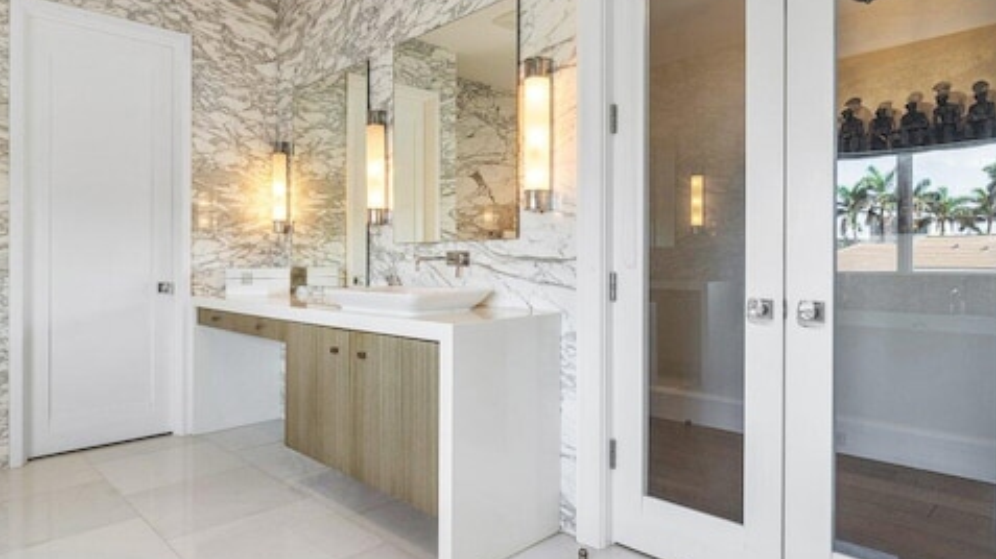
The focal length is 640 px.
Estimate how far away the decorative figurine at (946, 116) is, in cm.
175.3
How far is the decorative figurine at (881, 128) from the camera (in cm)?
185.6
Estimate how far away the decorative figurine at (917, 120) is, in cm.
180.4
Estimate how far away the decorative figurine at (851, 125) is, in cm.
190.7
